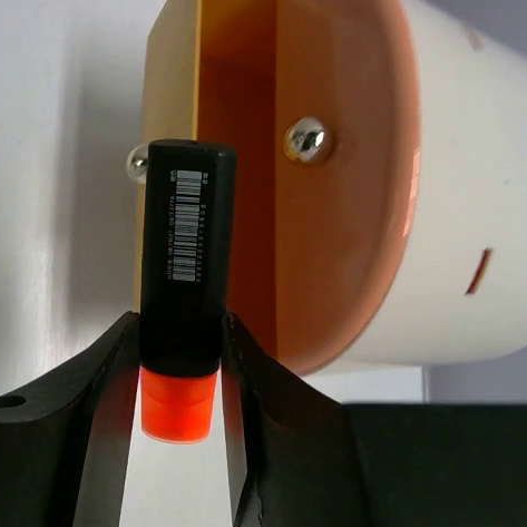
grip width for the shiny round knob near (x=309, y=139) ... 2.1 centimeters
the orange-capped highlighter near (x=191, y=173) width (real) ... 2.5 centimeters
depth of the orange-capped highlighter near (x=191, y=173) ... 11.5 centimeters
